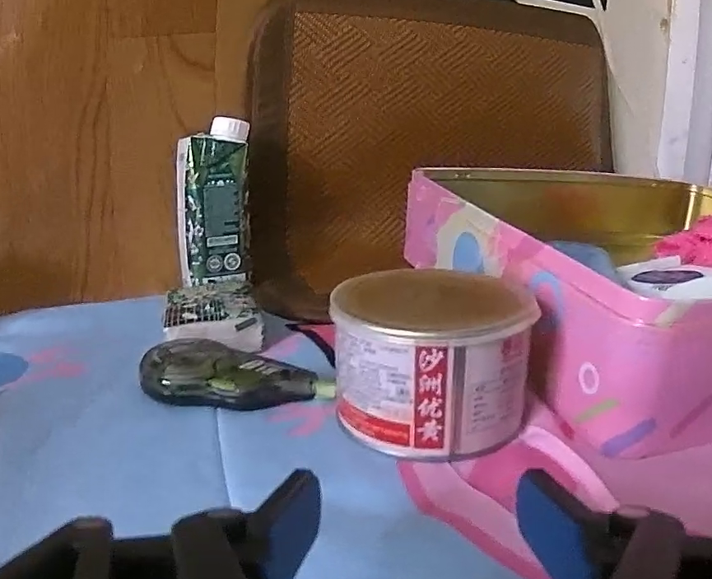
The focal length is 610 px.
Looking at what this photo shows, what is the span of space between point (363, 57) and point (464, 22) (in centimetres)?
9.9

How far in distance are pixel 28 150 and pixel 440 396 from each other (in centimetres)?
38.1

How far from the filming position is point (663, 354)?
210 mm

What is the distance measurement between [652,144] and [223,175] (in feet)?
1.604

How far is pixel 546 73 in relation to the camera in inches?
20.72

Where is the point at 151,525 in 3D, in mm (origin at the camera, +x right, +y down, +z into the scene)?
(-71, 78, 189)

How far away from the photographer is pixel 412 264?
0.458m

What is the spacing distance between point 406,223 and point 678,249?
21.5cm

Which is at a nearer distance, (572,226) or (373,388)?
(373,388)

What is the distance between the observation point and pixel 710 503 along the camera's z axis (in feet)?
0.627

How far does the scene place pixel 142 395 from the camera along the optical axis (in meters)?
0.280

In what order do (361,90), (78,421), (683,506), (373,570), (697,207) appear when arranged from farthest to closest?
(697,207) > (361,90) > (78,421) > (683,506) > (373,570)

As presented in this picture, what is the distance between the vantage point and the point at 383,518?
193 millimetres

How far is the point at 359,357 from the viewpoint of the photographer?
9.04 inches

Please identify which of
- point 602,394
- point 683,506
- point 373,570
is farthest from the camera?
point 602,394

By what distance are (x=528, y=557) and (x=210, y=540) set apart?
0.379ft

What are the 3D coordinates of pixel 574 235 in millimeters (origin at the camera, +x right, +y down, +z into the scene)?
(193, -50, 522)

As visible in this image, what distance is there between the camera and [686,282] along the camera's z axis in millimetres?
318

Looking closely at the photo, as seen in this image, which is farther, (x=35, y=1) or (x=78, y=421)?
(x=35, y=1)

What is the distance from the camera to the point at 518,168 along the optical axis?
1.790 ft

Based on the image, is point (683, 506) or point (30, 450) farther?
point (30, 450)

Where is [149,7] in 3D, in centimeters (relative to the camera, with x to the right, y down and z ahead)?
(-16.2, -21.5, 41.6)

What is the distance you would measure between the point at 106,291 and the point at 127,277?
0.021 m
